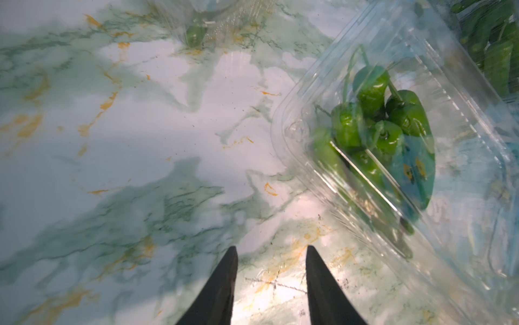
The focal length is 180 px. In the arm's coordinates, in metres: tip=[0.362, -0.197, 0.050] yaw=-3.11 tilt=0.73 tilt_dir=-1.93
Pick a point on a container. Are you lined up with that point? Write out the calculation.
Container: pixel (419, 187)
Where the gripper would land if lowered vertically: (250, 237)
Error right in the image ≈ 0.119 m
Error up in the image ≈ 0.032 m
Image right, in the arm's axes = (cos(yaw), sin(yaw)) = (cos(-3.11), sin(-3.11)) = (-1.000, -0.032)
Image up, in the arm's axes = (-sin(yaw), cos(yaw)) = (0.032, -1.000)
Move = error right * image right + error up * image up = 0.119 * (-1.000, -0.032) + 0.032 * (0.032, -1.000) = (-0.118, -0.036) m
Target = tip + move = (0.362, -0.197) + (-0.118, -0.036) = (0.244, -0.233) m
Distance to move = sqrt((-0.118)^2 + (-0.036)^2) = 0.123 m
Lined up (within 0.02 m)? 0.123 >= 0.02, so no
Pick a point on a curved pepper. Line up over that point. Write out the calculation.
Curved pepper: pixel (370, 102)
Where the gripper would land if lowered vertically: (250, 237)
Error right in the image ≈ 0.079 m
Error up in the image ≈ 0.091 m
Image right, in the arm's axes = (cos(yaw), sin(yaw)) = (cos(-3.11), sin(-3.11)) = (-1.000, -0.032)
Image up, in the arm's axes = (-sin(yaw), cos(yaw)) = (0.032, -1.000)
Move = error right * image right + error up * image up = 0.079 * (-1.000, -0.032) + 0.091 * (0.032, -1.000) = (-0.076, -0.094) m
Target = tip + move = (0.362, -0.197) + (-0.076, -0.094) = (0.286, -0.291) m
Distance to move = sqrt((-0.076)^2 + (-0.094)^2) = 0.121 m
Already lined up (within 0.02 m)? 0.121 >= 0.02, so no
